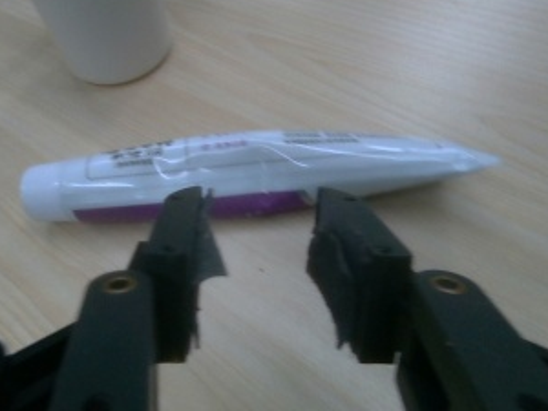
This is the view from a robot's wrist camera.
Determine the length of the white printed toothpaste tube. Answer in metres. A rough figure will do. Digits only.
0.20
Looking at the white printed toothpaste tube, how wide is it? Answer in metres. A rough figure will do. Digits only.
0.04
